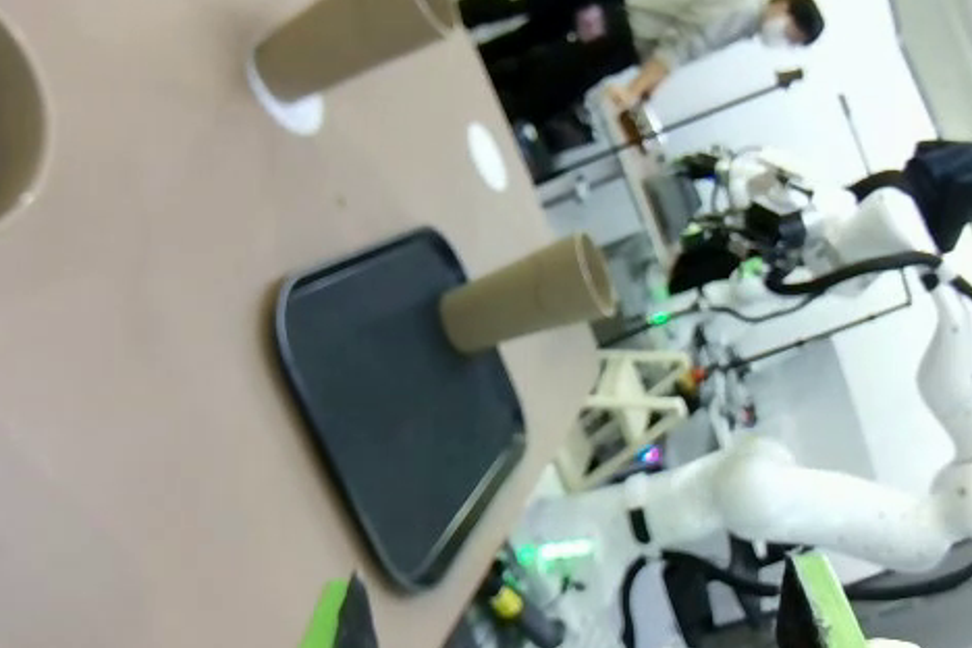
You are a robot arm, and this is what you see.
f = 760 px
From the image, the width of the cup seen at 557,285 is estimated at 67 millimetres.
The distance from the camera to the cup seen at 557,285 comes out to 698 millimetres.
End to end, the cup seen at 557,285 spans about 171 millimetres.
